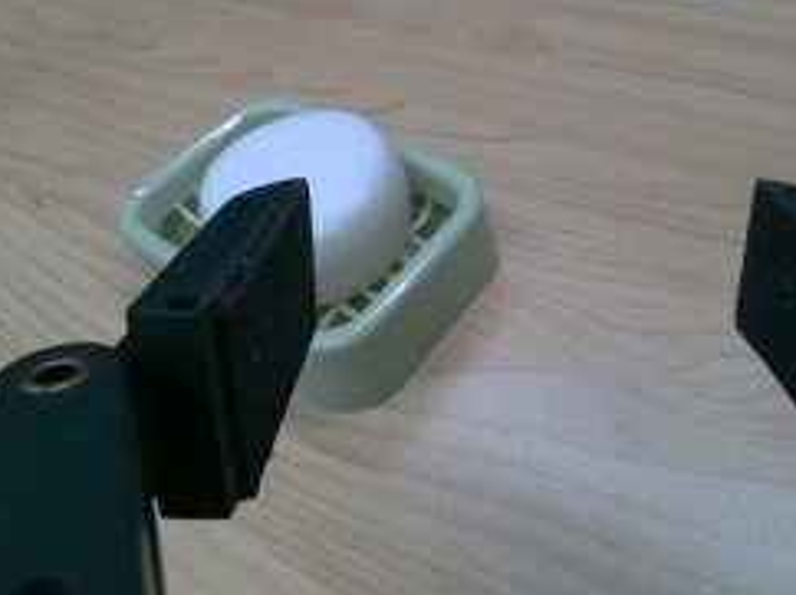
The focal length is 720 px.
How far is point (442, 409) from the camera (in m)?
0.22
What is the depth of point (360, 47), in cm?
37.1
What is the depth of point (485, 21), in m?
0.37
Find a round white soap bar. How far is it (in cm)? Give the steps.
Pixel: (323, 146)
Endpoints: (240, 136), (400, 251)
Size in pixels = √((400 − 240)² + (251 − 136)²) = 197 px
Real size ≈ 6.7 cm
Depth = focal length × real size ÷ size in pixels = 720 × 6.7 ÷ 197 = 24.5 cm
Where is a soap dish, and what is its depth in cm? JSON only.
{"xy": [379, 330], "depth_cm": 20.7}
